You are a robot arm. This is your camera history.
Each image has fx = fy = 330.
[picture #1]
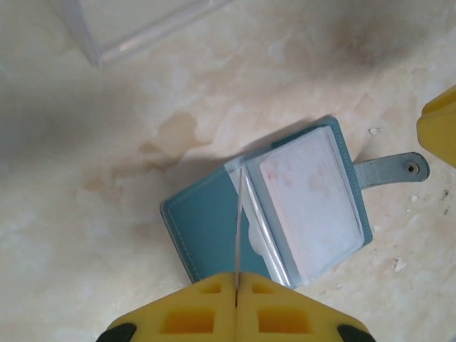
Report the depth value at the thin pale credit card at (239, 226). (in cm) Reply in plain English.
That's 20.0 centimetres.

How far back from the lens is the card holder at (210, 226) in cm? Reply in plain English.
Somewhere near 19.3 centimetres.

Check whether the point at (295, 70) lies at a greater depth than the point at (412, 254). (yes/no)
no

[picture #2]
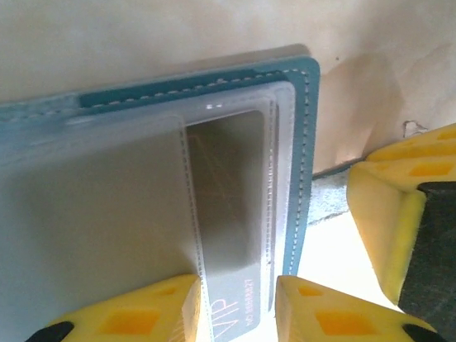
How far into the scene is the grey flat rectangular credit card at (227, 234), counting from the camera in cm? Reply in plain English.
It's 9.2 centimetres away.

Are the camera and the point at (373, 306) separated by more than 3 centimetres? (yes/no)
yes

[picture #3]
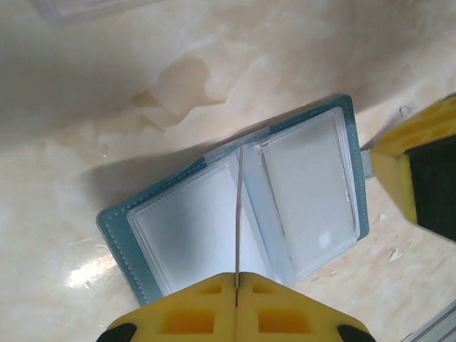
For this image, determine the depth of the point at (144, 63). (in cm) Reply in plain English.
14.6 centimetres from the camera.

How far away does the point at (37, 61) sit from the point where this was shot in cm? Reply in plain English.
The camera is 13.0 centimetres from the point at (37, 61).

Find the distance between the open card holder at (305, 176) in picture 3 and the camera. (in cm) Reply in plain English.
It's roughly 18.8 centimetres from the lens.

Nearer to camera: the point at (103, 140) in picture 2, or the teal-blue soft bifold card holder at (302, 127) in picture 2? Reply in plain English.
I'd say the point at (103, 140) in picture 2.

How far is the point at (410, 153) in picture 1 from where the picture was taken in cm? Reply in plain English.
It's roughly 21.7 centimetres from the lens.

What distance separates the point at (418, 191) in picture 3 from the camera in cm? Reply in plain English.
Close to 13.2 centimetres.

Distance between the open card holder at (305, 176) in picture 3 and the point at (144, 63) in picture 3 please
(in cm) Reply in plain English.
10.6 centimetres

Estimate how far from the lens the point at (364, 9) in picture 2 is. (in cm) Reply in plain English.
Its depth is about 8.5 centimetres.

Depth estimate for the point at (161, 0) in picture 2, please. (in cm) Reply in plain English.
Around 6.3 centimetres.

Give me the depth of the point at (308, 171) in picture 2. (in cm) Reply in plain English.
Estimated at 9.8 centimetres.

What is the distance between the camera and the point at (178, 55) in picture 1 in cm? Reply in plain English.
Somewhere near 19.9 centimetres.

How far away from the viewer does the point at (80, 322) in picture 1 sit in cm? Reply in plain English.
Estimated at 18.5 centimetres.

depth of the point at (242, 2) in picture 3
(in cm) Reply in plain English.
Its depth is about 15.7 centimetres.

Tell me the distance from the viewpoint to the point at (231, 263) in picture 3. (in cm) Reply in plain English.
Around 17.7 centimetres.

